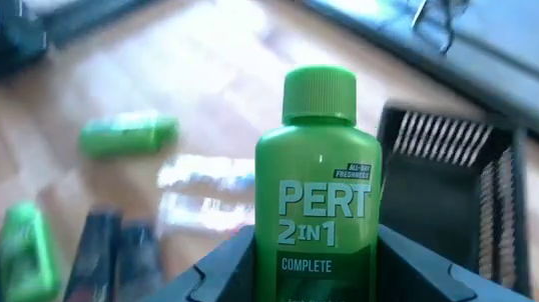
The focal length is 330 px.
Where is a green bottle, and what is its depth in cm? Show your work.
Location: (317, 154)
Opposite edges: (256, 211), (378, 215)
Span in the image = √((378 − 256)² + (215 − 211)²) = 122 px
Physical span ≈ 3.4 cm
Depth = focal length × physical span / span in the image = 330 × 3.4 / 122 = 9.2 cm
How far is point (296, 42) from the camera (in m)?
0.427
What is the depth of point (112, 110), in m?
0.384
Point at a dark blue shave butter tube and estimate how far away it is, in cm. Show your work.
Location: (139, 263)
Opposite edges: (117, 262), (161, 264)
Span in the image = √((161 − 117)² + (264 − 262)²) = 44 px
Physical span ≈ 3.6 cm
Depth = focal length × physical span / span in the image = 330 × 3.6 / 44 = 27.0 cm
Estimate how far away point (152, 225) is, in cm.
28.7
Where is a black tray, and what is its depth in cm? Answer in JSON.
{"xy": [453, 205], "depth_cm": 29.1}
